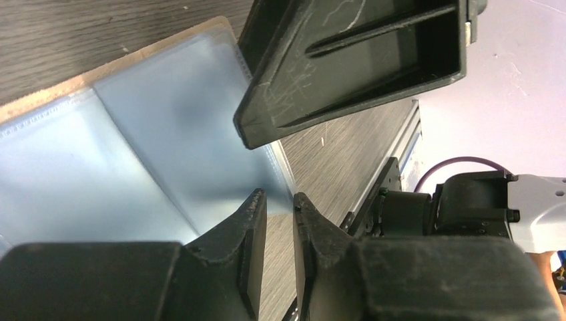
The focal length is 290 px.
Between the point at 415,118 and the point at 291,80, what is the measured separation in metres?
0.55

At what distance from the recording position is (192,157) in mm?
140

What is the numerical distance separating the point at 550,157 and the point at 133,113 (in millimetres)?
670

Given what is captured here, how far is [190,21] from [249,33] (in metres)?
0.05

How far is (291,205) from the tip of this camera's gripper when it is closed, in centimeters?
0.9

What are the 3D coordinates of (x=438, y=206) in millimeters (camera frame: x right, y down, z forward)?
(182, 51, 335)

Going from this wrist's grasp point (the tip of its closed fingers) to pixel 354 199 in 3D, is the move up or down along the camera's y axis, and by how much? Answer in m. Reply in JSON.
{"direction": "down", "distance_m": 0.026}

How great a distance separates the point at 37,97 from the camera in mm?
104

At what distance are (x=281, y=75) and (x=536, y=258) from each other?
1.019 feet

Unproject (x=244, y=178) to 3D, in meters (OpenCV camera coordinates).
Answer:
(-0.019, 0.008, 0.146)

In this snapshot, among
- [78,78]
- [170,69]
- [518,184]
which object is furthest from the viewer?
[518,184]

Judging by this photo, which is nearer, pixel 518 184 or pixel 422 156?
pixel 518 184

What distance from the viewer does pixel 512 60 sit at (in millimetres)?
464

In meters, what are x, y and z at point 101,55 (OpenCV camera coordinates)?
(-0.077, -0.046, 0.122)

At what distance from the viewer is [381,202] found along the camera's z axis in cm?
36.2

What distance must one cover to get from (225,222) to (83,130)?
0.07m

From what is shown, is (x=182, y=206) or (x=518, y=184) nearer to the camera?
(x=182, y=206)

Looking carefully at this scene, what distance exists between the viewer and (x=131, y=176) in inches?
4.89

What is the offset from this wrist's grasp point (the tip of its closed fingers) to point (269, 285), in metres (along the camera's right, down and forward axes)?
(-0.007, 0.075, 0.066)

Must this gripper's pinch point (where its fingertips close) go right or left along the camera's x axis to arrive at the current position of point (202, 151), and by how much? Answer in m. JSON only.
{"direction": "left", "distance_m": 0.037}

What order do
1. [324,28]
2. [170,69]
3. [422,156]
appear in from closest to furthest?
1. [324,28]
2. [170,69]
3. [422,156]

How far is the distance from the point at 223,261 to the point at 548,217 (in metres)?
0.32

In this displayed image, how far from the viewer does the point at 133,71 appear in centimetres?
12.8

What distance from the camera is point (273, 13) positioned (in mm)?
129

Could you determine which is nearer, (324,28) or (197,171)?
(324,28)

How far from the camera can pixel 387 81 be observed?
10.6 cm

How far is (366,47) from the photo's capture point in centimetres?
9.9
